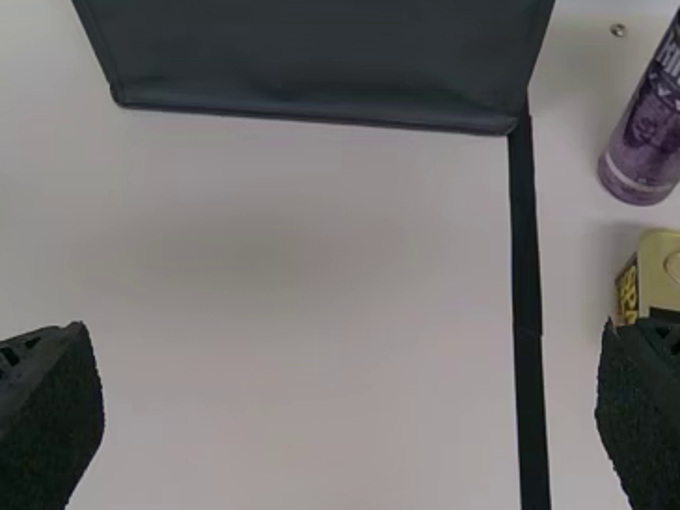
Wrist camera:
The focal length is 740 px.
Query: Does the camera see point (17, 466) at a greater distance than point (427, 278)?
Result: No.
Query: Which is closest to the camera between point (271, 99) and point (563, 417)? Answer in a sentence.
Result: Pretty sure it's point (563, 417).
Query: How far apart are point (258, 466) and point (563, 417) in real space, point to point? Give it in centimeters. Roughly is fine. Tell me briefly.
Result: Just about 19 cm.
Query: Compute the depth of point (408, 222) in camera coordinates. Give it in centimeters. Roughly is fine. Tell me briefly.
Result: Roughly 50 cm.
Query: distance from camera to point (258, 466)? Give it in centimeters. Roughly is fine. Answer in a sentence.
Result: It's about 42 cm away.
